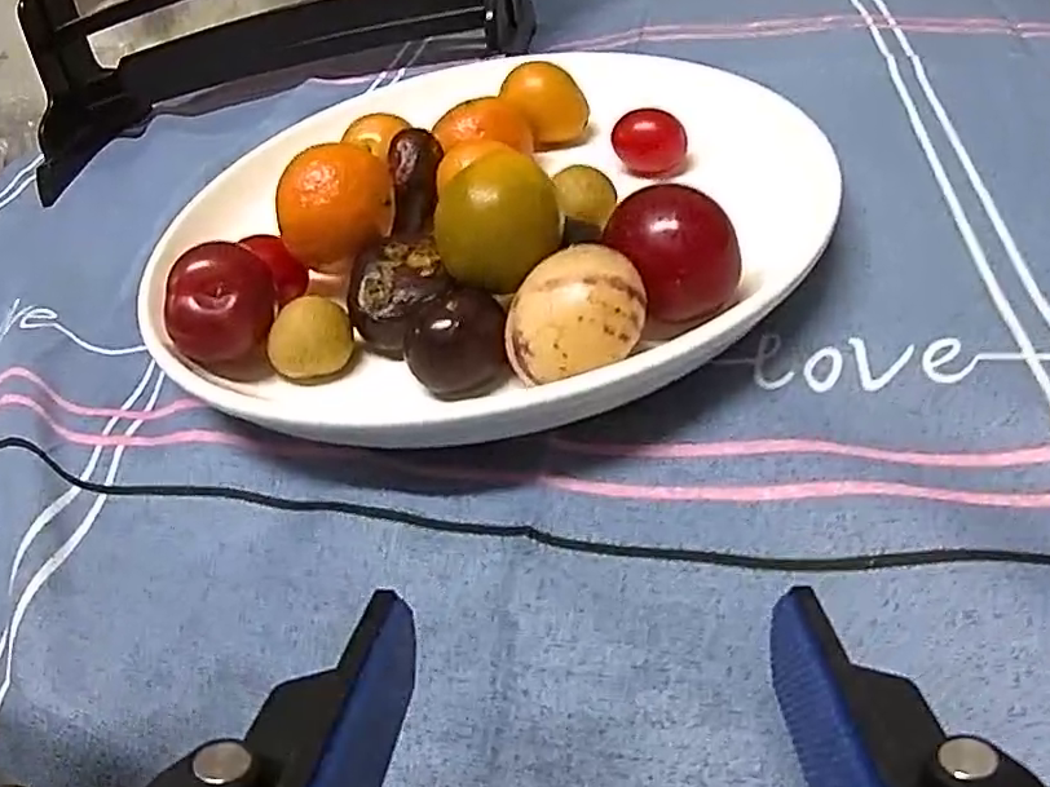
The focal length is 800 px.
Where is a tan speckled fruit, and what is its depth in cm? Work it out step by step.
Location: (576, 330)
Endpoints: (505, 328), (644, 293)
Span in the image = sqrt((644 - 505)^2 + (328 - 293)^2) = 143 px
Real span: about 3.6 cm
Distance from the camera = focal length * real span / span in the image = 800 * 3.6 / 143 = 20.1 cm
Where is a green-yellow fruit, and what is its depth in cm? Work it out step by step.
Location: (497, 220)
Endpoints: (438, 209), (563, 229)
Span in the image = sqrt((563 - 438)^2 + (229 - 209)^2) = 127 px
Real span: about 3.7 cm
Distance from the camera = focal length * real span / span in the image = 800 * 3.7 / 127 = 23.3 cm
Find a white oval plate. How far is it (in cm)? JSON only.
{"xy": [779, 181], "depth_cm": 27.3}
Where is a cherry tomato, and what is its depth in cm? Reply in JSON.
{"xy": [649, 138], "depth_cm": 29.5}
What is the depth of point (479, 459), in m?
0.214
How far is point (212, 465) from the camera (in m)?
0.225
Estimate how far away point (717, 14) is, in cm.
44.3
